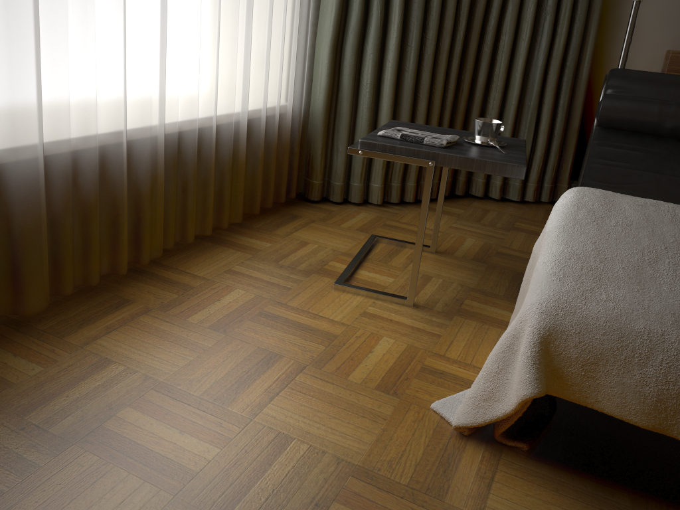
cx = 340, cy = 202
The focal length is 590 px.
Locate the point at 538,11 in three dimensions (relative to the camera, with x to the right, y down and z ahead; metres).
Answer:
(1.02, -0.98, 3.01)

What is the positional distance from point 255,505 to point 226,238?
53.1 inches

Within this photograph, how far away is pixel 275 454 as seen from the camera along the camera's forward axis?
4.00 feet

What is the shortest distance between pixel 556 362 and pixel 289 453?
0.58 metres

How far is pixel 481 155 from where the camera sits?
1.81 m

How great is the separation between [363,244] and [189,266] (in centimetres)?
73

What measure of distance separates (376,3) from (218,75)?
0.89 metres

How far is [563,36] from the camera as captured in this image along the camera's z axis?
3.03 meters

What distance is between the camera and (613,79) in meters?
2.41

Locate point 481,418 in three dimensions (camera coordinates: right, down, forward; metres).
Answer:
(0.31, 0.48, 1.29)

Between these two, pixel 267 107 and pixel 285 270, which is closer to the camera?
pixel 285 270

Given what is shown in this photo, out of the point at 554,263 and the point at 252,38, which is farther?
the point at 252,38

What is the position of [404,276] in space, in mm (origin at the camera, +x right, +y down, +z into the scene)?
(236, 274, 2158)

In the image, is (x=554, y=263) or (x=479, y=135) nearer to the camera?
(x=554, y=263)

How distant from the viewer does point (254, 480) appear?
115 cm

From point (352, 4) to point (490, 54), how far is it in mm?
811

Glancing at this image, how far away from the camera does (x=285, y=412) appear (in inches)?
53.2

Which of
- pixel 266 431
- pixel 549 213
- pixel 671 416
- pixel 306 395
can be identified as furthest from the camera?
pixel 549 213

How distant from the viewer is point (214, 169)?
217 cm

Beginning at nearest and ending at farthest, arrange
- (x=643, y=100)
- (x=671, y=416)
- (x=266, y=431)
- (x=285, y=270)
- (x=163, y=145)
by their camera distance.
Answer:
(x=671, y=416), (x=266, y=431), (x=163, y=145), (x=285, y=270), (x=643, y=100)

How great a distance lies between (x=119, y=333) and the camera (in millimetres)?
1597

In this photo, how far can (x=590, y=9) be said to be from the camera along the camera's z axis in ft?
10.1

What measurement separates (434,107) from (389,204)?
54 cm
